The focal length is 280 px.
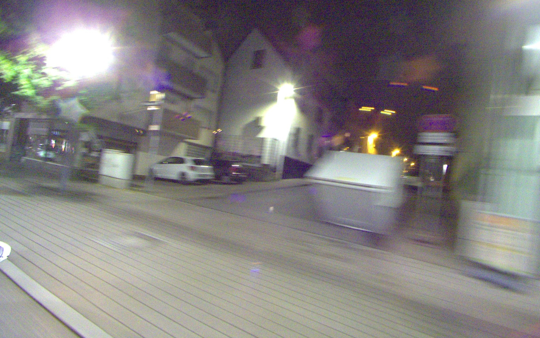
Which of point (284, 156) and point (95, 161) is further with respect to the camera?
point (284, 156)

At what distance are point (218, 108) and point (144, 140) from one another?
22.2 feet

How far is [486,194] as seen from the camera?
6.96m

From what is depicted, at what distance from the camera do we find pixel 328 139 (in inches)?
1140

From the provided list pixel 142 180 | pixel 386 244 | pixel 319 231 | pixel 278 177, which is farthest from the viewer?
pixel 278 177

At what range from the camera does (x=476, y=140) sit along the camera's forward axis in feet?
35.6

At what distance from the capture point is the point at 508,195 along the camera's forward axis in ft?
17.0

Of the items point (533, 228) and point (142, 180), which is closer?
point (533, 228)

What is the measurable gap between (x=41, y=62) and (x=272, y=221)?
405 inches

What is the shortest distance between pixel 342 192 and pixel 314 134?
700 inches

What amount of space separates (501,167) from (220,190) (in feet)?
34.6

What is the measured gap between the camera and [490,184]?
21.6ft

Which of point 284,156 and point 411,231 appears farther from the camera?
point 284,156

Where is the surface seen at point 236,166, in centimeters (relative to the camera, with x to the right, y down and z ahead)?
(-209, -56, 1667)

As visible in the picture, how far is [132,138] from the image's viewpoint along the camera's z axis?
16.4 m

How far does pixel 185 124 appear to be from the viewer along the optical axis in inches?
689

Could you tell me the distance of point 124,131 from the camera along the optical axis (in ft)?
51.0

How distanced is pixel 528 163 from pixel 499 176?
1.53ft

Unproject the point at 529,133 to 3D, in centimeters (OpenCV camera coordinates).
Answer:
(474, -76, 509)

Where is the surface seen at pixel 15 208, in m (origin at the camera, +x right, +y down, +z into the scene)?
(-5.70, 0.68, 6.19)

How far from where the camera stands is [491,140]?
734 cm

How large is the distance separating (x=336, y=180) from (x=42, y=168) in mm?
16850

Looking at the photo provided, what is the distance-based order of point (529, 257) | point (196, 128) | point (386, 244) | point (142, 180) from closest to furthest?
point (529, 257)
point (386, 244)
point (142, 180)
point (196, 128)
